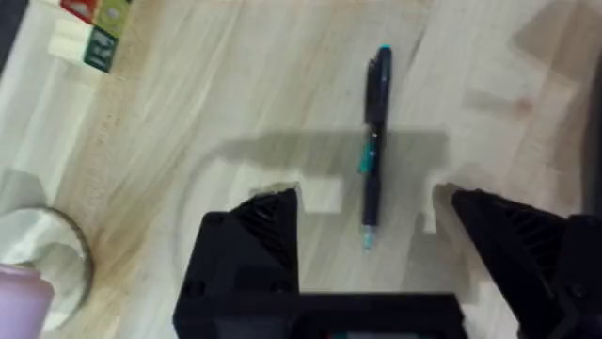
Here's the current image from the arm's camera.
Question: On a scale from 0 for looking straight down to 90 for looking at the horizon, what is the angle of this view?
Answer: 7 degrees.

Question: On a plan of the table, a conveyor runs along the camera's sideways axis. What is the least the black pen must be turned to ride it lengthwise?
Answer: 85 degrees.

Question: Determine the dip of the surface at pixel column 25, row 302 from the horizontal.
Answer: 73 degrees.

